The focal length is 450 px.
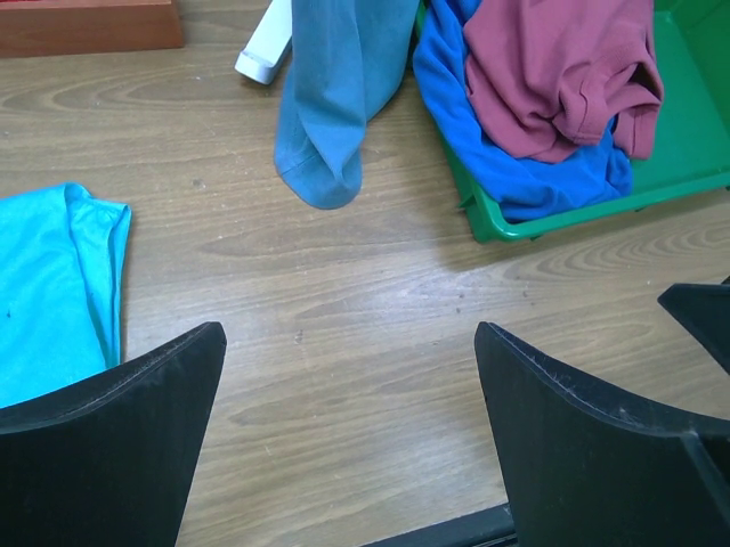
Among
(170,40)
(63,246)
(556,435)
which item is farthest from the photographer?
(170,40)

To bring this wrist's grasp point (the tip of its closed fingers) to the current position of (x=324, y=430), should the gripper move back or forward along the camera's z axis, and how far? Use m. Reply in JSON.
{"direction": "forward", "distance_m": 0.199}

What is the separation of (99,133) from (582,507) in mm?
421

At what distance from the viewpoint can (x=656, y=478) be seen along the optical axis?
2.27 inches

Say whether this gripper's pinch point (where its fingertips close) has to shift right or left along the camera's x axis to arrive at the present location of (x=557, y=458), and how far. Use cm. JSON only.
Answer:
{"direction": "right", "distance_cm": 4.4}

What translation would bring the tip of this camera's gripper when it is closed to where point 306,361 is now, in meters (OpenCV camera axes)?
(-0.043, 0.047, 0.208)

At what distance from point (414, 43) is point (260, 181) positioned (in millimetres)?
188

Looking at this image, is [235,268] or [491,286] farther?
[491,286]

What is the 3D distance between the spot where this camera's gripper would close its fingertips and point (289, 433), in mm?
224

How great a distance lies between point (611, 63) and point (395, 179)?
211mm

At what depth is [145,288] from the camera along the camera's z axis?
0.346m

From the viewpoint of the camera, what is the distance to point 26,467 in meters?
0.065

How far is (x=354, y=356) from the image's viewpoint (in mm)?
365

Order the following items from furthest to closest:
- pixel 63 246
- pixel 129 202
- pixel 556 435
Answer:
1. pixel 129 202
2. pixel 63 246
3. pixel 556 435

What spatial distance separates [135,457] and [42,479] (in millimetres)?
27

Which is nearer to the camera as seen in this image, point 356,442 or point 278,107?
point 356,442

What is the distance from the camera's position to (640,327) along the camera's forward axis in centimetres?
42.4

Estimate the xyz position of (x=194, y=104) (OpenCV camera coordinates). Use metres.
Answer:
(-0.152, -0.153, 0.389)

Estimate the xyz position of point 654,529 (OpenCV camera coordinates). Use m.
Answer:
(0.040, 0.035, 0.062)

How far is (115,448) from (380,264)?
31.0cm

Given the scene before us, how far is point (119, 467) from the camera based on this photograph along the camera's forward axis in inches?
3.46

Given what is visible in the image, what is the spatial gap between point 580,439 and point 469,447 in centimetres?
31.2

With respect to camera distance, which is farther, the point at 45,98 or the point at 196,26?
the point at 196,26

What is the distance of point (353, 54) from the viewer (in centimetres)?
34.8

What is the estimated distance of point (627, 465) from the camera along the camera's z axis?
0.064 meters

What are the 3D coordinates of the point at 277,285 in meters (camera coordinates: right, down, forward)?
(-0.074, 0.005, 0.367)

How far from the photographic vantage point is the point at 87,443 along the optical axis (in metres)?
0.078
